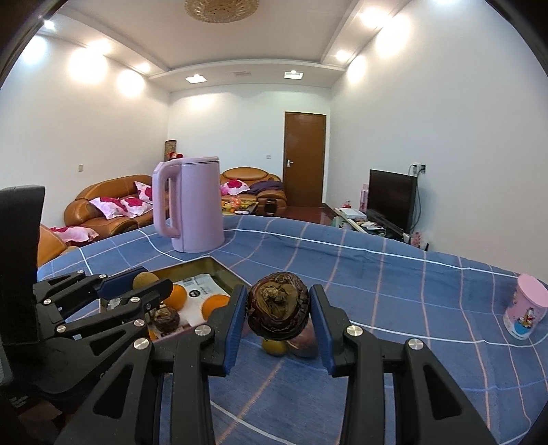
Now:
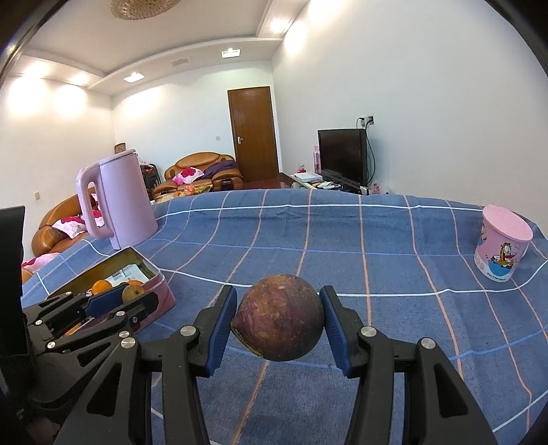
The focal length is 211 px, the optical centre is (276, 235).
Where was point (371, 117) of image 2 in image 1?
[423, 166]
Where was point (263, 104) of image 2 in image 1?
[317, 132]
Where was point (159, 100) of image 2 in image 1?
[216, 107]
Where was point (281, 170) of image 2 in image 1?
[324, 201]
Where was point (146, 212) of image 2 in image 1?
[217, 222]
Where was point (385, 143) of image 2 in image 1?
[433, 194]
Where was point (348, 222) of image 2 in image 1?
[413, 273]
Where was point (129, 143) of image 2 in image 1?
[180, 142]
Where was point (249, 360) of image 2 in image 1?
[343, 382]
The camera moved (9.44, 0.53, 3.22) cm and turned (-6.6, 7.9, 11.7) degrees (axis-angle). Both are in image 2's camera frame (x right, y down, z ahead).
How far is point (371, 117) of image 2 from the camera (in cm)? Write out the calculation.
Same point in image 1: (423, 166)
Lens distortion: too large to triangulate
Depth ~ 131.6 cm
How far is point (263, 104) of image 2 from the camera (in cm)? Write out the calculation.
Same point in image 1: (317, 132)
Lens distortion: too large to triangulate
Depth ~ 370.6 cm
